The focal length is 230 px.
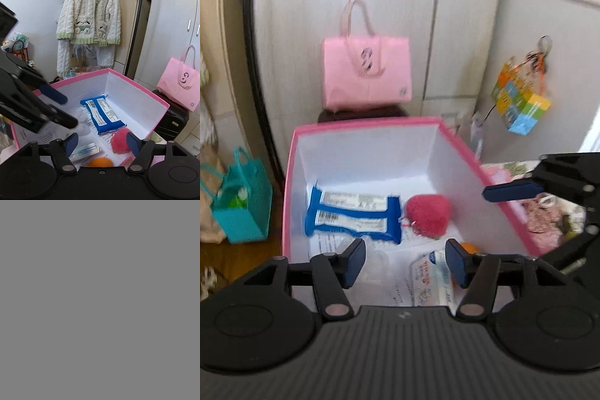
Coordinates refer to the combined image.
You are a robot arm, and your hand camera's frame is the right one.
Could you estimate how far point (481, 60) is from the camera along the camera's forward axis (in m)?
0.95

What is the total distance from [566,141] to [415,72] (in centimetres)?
68.9

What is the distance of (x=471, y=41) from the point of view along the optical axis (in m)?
0.85

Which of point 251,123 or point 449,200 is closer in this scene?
point 449,200

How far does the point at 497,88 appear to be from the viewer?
0.86m

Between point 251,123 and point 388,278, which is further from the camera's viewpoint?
point 251,123

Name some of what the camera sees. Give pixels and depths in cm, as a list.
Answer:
- pink box (369, 124): 28.9 cm

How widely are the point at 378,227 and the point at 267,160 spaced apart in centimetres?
99.7

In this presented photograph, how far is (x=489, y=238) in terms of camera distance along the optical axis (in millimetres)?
242

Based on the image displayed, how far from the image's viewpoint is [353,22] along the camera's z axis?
63.9 centimetres

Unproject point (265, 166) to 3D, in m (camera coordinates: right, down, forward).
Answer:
(-0.679, -0.165, 1.007)

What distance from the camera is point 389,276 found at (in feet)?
0.83

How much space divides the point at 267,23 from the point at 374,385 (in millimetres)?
918

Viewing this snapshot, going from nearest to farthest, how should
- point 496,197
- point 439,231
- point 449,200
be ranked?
point 496,197 → point 439,231 → point 449,200

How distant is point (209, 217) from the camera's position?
0.68m

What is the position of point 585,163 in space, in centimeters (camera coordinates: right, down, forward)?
(15.6, -2.8, 14.4)

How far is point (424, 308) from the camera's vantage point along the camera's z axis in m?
0.06

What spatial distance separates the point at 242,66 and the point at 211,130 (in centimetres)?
32.6
